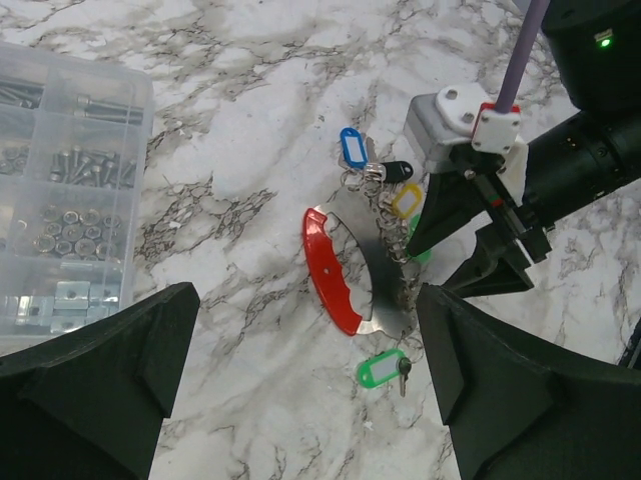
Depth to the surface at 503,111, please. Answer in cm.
It's roughly 17.7 cm from the lens.
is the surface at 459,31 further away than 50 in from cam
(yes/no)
no
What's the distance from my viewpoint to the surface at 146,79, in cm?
That's 30.0 cm.
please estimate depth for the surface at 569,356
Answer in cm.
I'd estimate 8.2 cm.
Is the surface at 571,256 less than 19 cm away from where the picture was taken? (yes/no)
no
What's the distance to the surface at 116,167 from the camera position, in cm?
30.0 cm, roughly.
